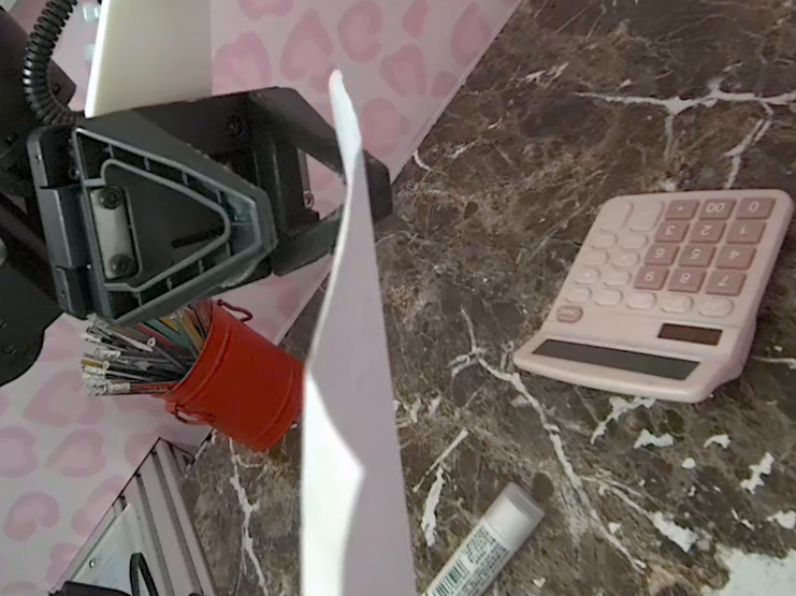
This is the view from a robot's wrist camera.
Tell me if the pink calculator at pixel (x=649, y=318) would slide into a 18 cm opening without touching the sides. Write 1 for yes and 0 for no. 1
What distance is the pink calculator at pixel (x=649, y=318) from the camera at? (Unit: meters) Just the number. 0.416
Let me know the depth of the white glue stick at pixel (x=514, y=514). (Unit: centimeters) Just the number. 41.9
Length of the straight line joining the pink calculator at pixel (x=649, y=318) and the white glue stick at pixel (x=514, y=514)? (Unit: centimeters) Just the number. 13.2
